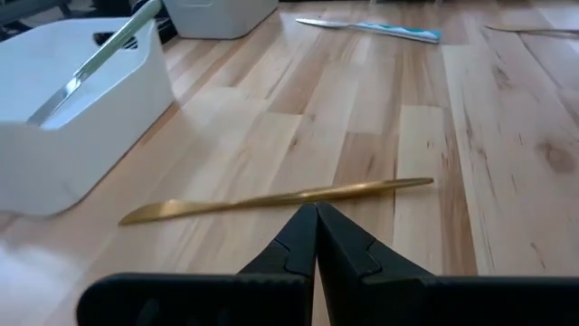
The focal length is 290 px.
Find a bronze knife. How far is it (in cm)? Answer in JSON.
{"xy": [281, 198], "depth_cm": 20.4}
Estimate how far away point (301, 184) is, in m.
0.21
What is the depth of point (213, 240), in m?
0.19
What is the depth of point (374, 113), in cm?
27.1
